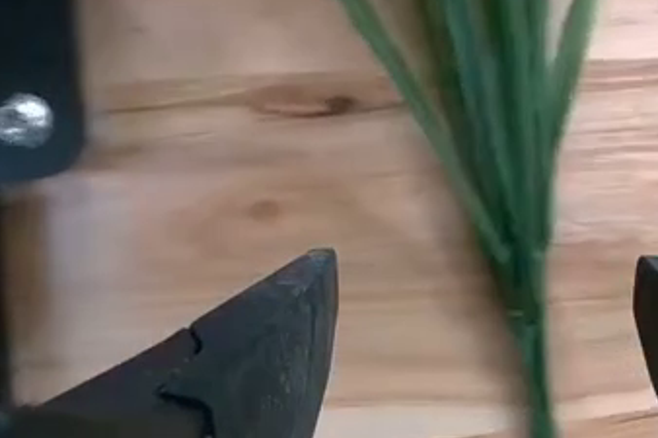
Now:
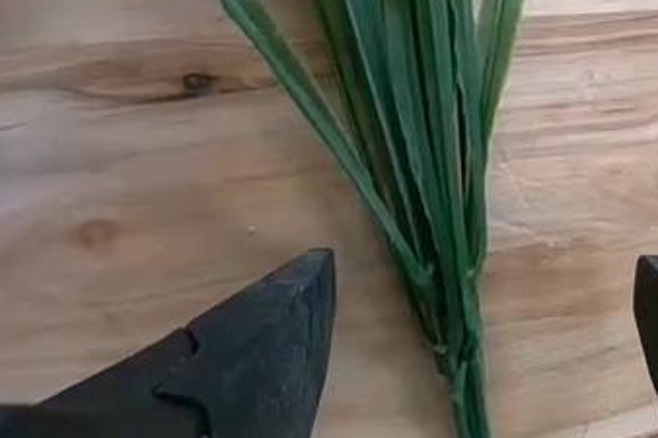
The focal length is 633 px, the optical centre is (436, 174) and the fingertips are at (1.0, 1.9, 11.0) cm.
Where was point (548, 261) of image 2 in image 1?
[602, 254]
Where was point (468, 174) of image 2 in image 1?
[541, 179]
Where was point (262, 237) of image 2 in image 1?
[384, 219]
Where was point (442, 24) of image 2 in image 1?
[525, 65]
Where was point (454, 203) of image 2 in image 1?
[529, 201]
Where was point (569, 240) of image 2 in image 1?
[620, 238]
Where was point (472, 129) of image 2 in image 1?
[545, 145]
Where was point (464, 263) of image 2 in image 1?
[535, 249]
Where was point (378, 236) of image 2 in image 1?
[468, 223]
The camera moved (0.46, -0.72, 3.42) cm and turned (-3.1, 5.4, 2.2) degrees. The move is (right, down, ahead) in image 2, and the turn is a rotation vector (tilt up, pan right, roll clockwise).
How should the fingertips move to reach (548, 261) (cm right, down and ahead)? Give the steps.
Same point in image 1: (602, 254)
Lens distortion: small
Corrected for the turn = (602, 254) rotated by (3.1, -5.4, -2.2) degrees = (541, 213)
Parallax in y = 213 - 261 = -48 px
Pixels from centre = 213 - 174 = 39 px
Depth = (focal length * move down - pixels from centre * move ahead) / parallax = (633 * (-0.72) - 39 * 3.42) / (-48) = (-455.76 - 133.38) / (-48) = -589.14 / (-48) = 12.3 cm
Right of the camera = (x - centre x) * depth / focal length = (548 - 436) * 12.3 / 633 = 2.2 cm
Down from the camera = (y - centre y) * depth / focal length = (261 - 174) * 12.3 / 633 = 1.7 cm
Offset = (right, down, depth) - fingertips = (2.2, 1.7, 12.3) - (1.0, 1.9, 11.0) = (1.2, -0.2, 1.3) cm
Between the fingers? maybe
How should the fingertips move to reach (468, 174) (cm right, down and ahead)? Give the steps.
Same point in image 1: (541, 179)
Lens distortion: small
Corrected for the turn = (541, 179) rotated by (3.1, -5.4, -2.2) degrees = (480, 142)
Parallax in y = 142 - 174 = -32 px
Pixels from centre = 142 - 174 = -32 px
Depth = (focal length * move down - pixels from centre * move ahead) / parallax = (633 * (-0.72) - (-32) * 3.42) / (-32) = (-455.76 - (-109.44)) / (-32) = -346.32 / (-32) = 10.8 cm
Right of the camera = (x - centre x) * depth / focal length = (468 - 436) * 10.8 / 633 = 0.5 cm
Down from the camera = (y - centre y) * depth / focal length = (174 - 174) * 10.8 / 633 = 0.0 cm
Offset = (right, down, depth) - fingertips = (0.5, 0.0, 10.8) - (1.0, 1.9, 11.0) = (-0.5, -1.9, -0.2) cm
Between the fingers? no
